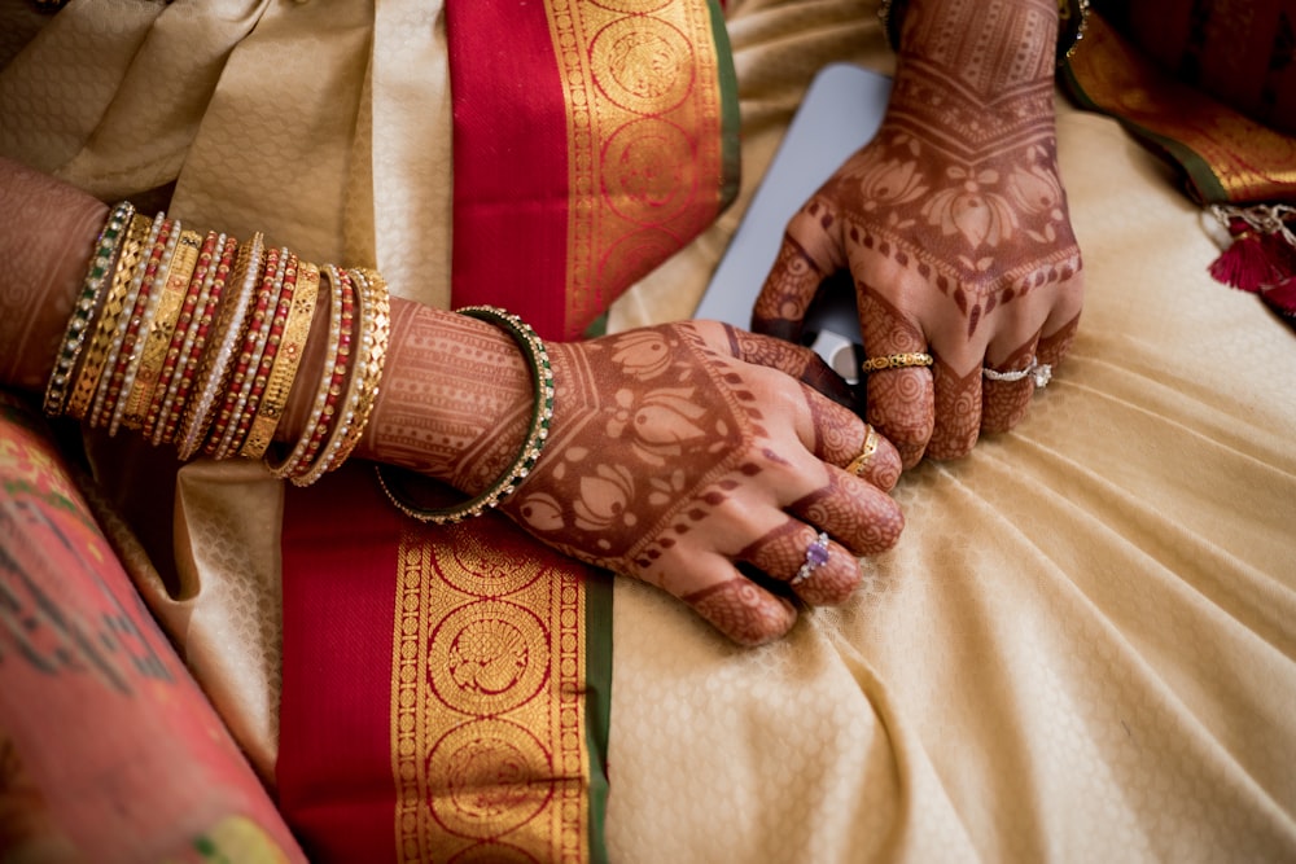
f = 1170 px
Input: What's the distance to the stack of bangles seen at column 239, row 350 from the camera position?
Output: The stack of bangles seen at column 239, row 350 sits about 33.4 cm away.
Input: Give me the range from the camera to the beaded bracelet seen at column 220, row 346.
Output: Roughly 32.9 cm from the viewpoint.
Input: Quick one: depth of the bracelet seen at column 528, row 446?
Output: 35.2 cm, roughly.
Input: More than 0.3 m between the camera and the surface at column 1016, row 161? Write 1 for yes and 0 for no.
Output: 1
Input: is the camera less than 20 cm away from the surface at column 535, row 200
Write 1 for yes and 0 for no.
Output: 0
